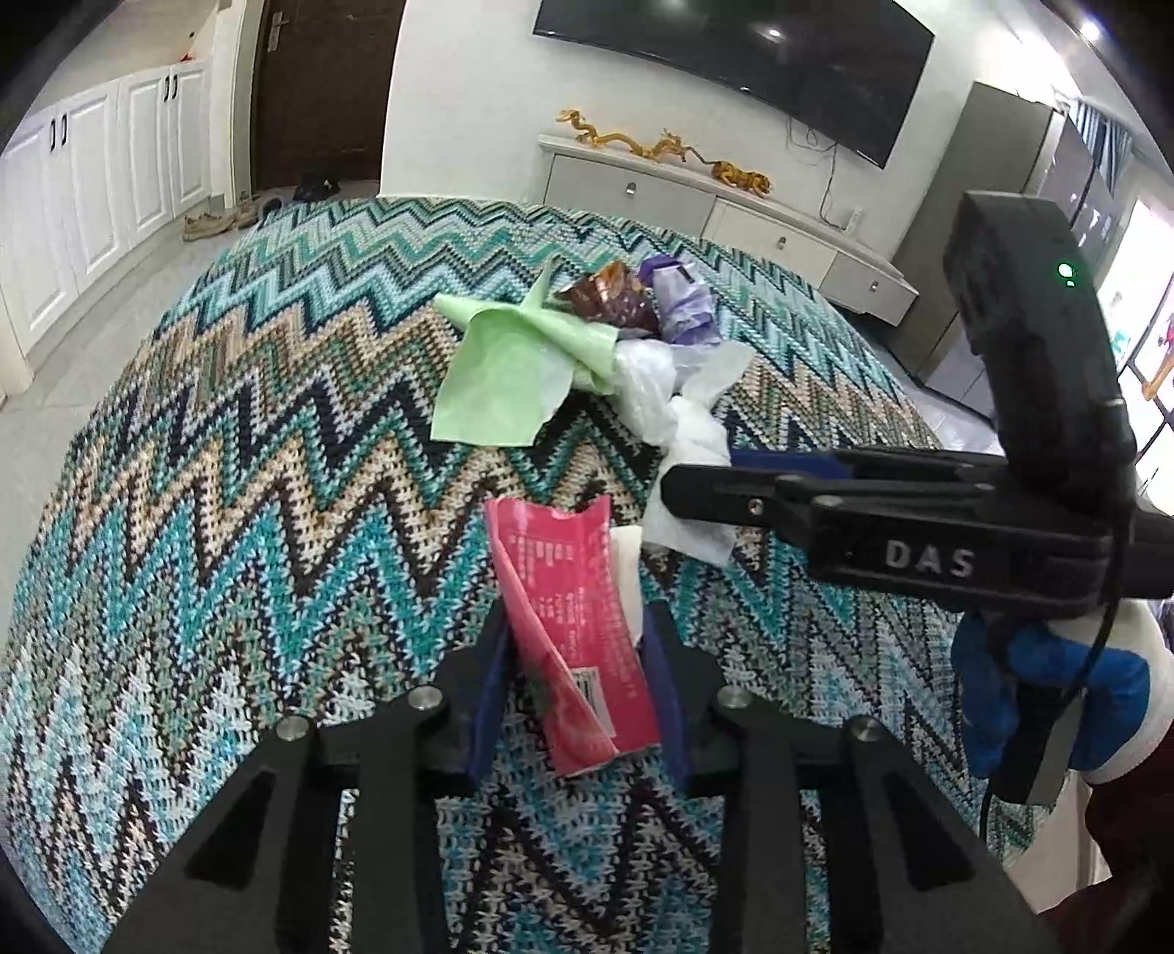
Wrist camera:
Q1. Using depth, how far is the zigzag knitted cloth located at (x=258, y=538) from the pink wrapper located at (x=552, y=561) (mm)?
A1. ~110 millimetres

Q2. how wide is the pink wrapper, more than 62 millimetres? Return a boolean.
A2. False

